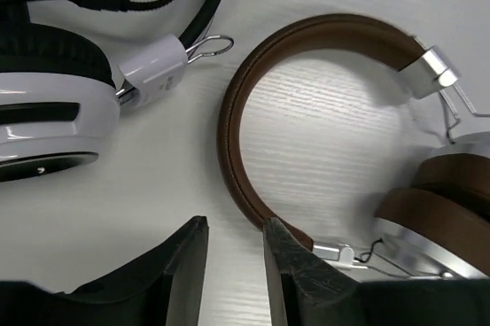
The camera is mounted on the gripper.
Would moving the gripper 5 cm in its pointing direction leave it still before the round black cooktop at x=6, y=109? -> can't see any round black cooktop
